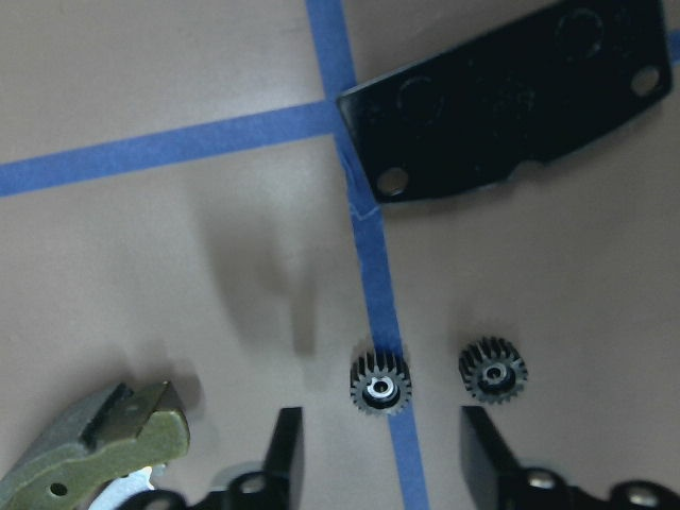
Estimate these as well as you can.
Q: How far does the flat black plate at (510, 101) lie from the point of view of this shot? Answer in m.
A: 0.138 m, roughly.
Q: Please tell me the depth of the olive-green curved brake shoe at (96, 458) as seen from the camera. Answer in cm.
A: 16.8 cm, roughly.
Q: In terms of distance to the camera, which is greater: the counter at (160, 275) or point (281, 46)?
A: I think the counter at (160, 275).
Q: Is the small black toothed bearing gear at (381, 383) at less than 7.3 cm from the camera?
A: No
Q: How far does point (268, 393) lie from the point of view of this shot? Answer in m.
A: Approximately 0.184 m.
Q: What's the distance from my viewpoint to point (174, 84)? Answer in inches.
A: I'd estimate 5.7 in.
